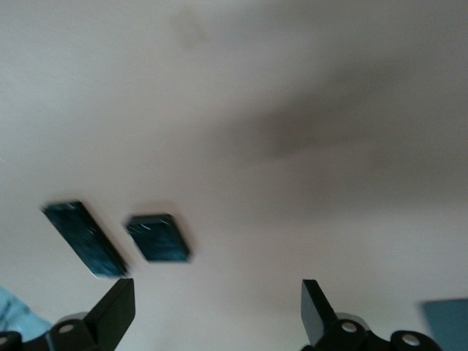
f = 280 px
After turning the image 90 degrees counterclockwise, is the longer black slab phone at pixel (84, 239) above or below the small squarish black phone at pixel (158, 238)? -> Below.
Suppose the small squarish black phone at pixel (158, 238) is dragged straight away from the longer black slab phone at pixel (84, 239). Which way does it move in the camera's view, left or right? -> Right.
